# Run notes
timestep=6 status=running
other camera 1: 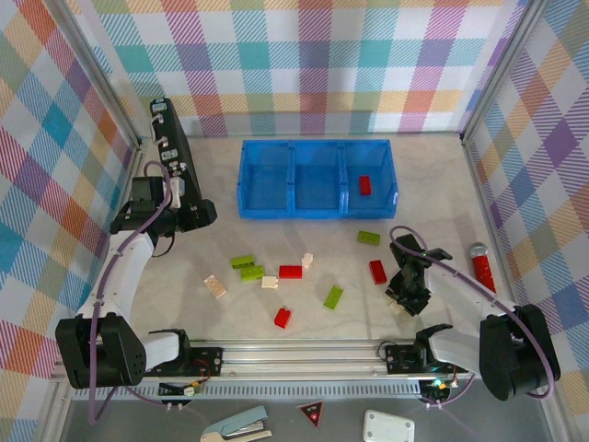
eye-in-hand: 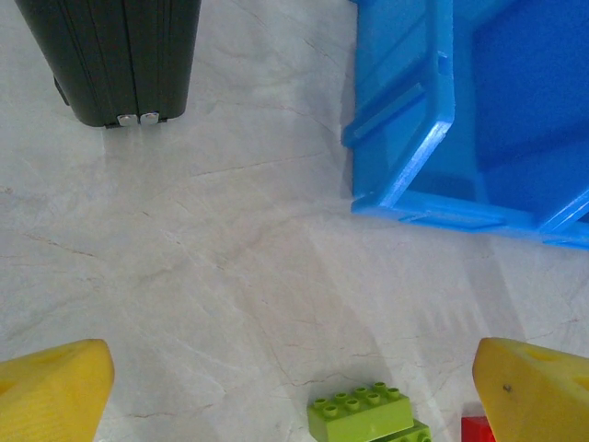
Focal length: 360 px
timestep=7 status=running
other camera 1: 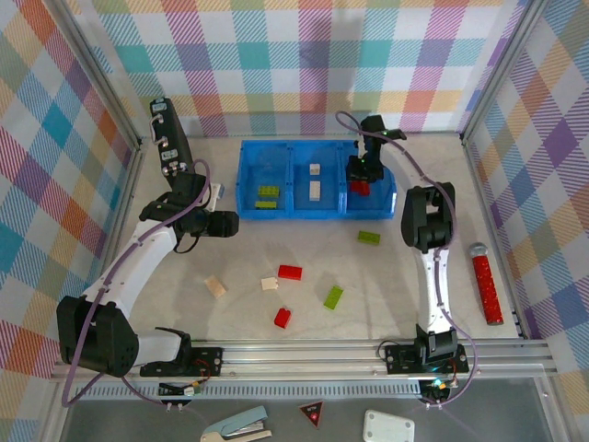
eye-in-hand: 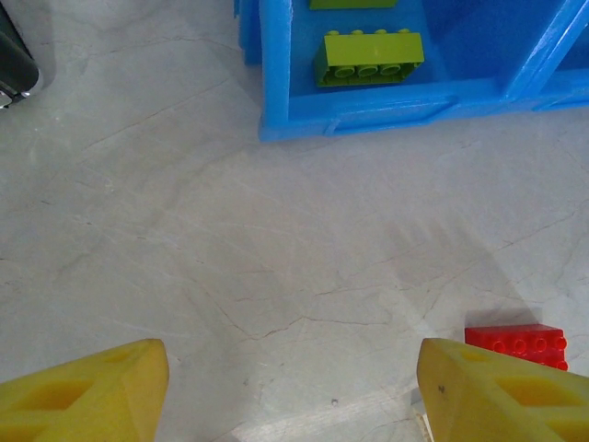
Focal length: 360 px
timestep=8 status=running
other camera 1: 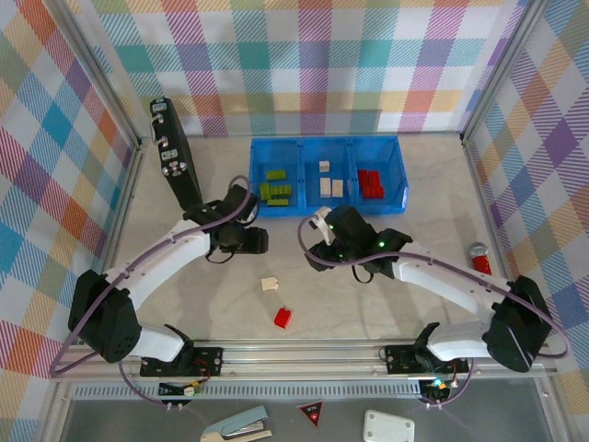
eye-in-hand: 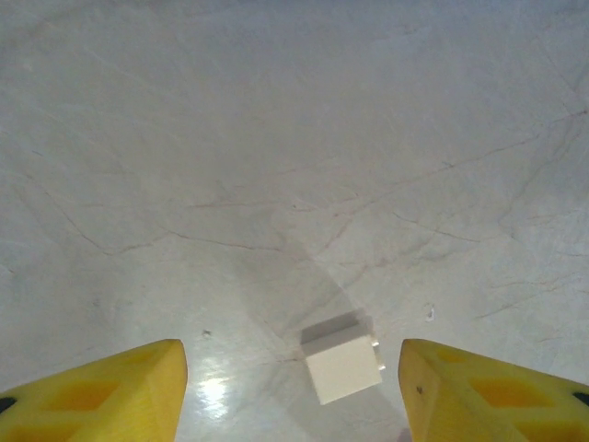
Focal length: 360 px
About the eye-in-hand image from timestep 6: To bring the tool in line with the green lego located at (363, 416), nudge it right.
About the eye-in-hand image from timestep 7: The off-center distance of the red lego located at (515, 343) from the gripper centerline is 15 cm right.
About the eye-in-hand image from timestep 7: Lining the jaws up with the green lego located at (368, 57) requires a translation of 5 cm right and 7 cm up.
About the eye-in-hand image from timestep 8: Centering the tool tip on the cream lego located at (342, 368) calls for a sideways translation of 3 cm right.
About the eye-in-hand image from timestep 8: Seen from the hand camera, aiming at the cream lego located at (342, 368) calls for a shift down.
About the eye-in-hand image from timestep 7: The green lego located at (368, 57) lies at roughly 22 cm from the camera.
